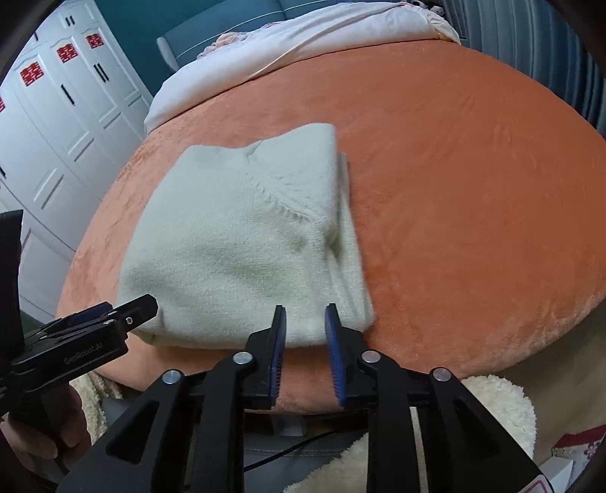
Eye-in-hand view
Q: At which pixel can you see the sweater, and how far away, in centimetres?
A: column 242, row 242, 16.6 centimetres
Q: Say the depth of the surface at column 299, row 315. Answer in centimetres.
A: 15.1 centimetres
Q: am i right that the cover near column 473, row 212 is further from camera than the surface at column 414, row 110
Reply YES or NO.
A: NO
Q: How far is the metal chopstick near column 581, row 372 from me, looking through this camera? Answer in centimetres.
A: metal chopstick not found
